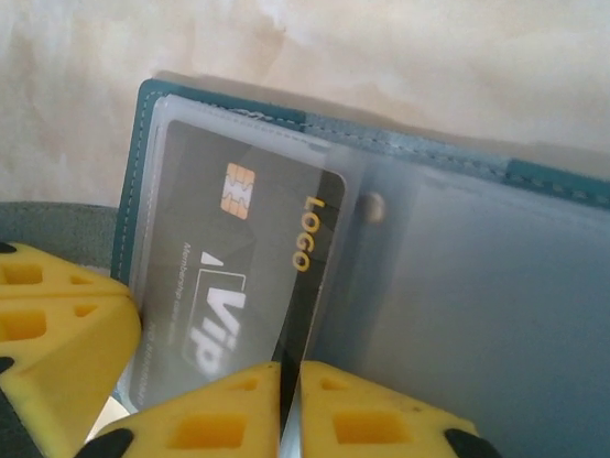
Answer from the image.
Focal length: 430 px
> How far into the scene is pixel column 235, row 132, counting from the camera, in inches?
Around 3.8 inches
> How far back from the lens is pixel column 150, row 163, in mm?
Around 116 millimeters
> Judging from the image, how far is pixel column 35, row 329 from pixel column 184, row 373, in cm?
Around 3.8 centimeters
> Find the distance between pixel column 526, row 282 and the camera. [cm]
Around 6.8 centimeters
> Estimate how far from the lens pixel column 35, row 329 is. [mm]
Around 101 millimeters
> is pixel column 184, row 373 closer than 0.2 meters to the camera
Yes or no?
Yes
